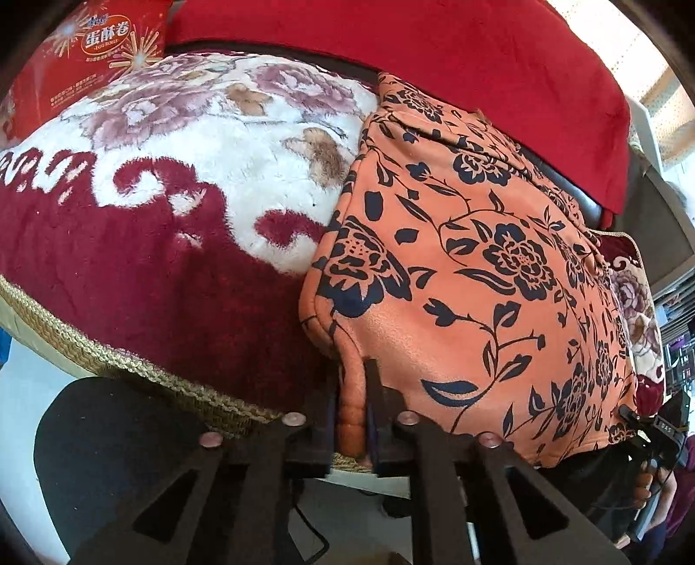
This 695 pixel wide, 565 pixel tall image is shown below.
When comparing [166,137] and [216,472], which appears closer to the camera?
[216,472]

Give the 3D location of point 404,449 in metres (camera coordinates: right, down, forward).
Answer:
(0.017, 0.045, 0.070)

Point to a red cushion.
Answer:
(435, 57)

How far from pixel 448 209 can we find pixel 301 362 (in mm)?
160

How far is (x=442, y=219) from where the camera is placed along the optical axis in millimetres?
185

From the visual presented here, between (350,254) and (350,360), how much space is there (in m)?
0.058

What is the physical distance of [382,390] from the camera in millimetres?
94

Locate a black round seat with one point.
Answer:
(109,456)

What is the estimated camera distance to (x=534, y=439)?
11.8cm

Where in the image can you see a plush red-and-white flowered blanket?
[152, 261]

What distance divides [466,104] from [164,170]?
563mm

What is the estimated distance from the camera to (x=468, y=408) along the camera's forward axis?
0.105 m

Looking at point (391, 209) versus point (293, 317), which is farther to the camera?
point (391, 209)

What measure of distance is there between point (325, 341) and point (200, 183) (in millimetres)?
118

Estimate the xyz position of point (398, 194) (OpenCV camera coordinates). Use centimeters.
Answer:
(3.8, -7.6, 18.7)

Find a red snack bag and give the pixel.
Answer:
(100,57)

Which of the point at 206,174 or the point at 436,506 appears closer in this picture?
the point at 436,506

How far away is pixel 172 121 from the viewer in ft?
0.469

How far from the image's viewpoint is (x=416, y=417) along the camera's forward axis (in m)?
0.077

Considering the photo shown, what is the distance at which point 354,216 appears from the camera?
160mm

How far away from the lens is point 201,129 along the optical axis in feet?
0.486
